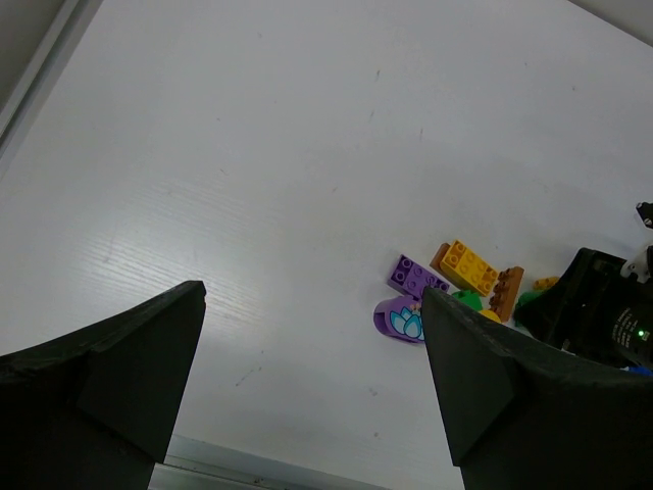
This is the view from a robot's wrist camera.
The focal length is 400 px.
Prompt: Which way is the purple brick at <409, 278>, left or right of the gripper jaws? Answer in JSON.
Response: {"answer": "right"}

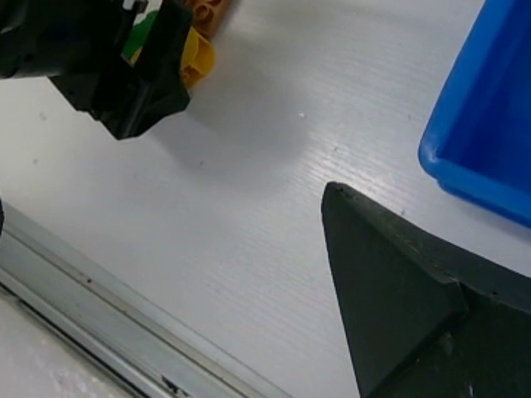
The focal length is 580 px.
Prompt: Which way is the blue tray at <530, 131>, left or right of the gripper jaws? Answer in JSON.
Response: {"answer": "right"}

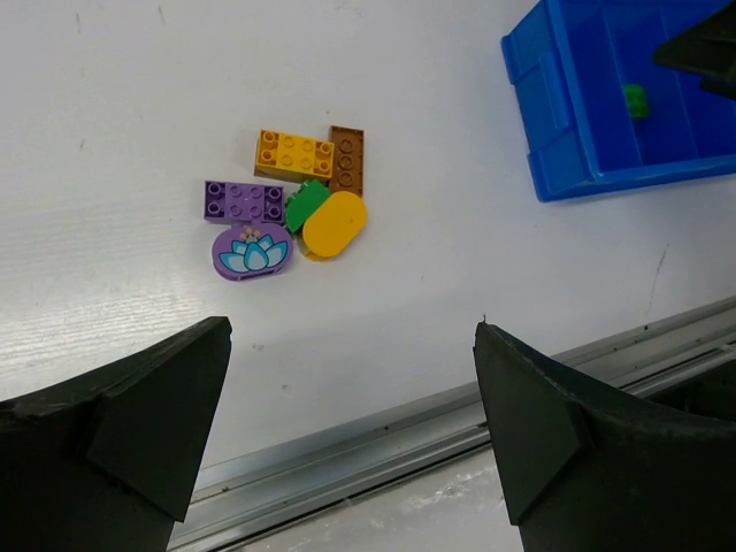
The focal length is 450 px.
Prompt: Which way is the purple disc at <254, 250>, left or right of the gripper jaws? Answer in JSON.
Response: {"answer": "left"}

